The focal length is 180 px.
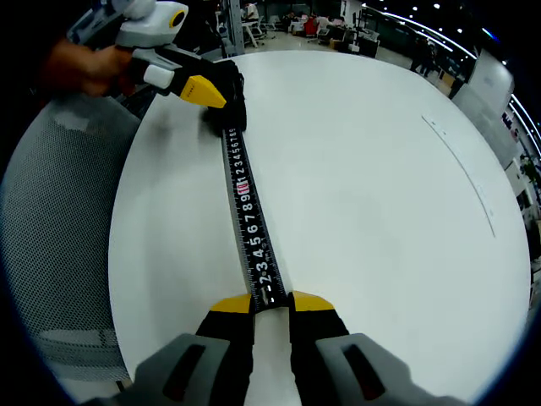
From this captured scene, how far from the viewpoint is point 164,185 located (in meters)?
0.179

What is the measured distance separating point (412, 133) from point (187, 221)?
0.359m

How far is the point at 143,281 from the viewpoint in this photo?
5.13 inches

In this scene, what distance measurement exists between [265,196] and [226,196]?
1.49 inches

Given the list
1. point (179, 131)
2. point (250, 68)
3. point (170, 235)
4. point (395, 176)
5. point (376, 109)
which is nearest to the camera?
point (170, 235)

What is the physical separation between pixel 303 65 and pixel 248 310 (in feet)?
1.636

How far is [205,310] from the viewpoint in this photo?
0.122 metres

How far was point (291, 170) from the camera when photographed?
18.0cm

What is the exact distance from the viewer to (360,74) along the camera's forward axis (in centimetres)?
33.5

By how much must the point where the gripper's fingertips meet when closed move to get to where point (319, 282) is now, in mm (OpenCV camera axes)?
(33, -3, 5)

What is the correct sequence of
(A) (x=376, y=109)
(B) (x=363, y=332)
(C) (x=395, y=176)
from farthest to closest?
(A) (x=376, y=109) > (C) (x=395, y=176) > (B) (x=363, y=332)

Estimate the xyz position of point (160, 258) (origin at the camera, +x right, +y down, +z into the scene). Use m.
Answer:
(-0.108, 0.047, 0.141)

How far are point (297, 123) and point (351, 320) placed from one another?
9.03 inches

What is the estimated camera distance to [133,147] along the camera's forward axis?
222 millimetres

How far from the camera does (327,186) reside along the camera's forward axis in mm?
171

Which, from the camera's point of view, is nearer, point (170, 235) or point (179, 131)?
point (170, 235)

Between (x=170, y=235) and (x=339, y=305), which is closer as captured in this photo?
(x=339, y=305)

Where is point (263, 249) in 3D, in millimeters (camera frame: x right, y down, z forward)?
(-8, 30, 130)

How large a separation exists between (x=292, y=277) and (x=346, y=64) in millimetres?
576

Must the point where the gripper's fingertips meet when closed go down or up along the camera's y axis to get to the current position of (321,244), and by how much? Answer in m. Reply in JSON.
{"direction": "up", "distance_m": 0.032}

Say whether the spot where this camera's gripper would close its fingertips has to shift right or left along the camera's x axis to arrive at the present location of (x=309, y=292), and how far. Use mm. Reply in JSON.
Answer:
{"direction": "right", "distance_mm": 24}

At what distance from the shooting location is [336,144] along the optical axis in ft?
0.650

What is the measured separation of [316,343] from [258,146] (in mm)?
193

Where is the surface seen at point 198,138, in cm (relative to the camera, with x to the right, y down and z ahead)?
(-10.1, -9.5, 21.2)

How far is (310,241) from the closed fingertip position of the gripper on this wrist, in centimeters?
4.9

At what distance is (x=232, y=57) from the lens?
405 mm

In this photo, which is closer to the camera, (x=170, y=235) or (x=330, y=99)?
(x=170, y=235)
